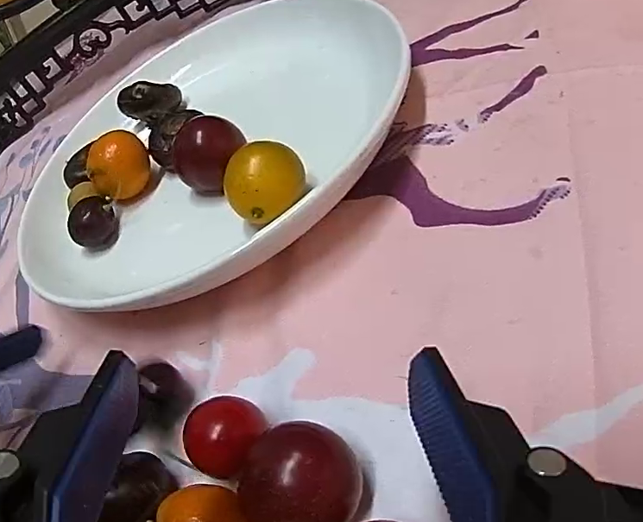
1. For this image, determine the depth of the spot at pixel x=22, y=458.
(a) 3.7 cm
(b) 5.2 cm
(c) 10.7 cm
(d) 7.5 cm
(d)
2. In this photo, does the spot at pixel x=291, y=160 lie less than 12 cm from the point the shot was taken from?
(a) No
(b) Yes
(a)
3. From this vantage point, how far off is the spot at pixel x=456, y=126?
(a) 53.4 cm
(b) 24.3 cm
(b)
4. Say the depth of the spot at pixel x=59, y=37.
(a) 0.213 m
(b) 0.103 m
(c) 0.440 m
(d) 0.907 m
(c)
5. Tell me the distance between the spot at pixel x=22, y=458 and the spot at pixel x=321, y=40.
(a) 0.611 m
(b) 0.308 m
(b)
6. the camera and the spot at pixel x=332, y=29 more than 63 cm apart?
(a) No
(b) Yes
(a)
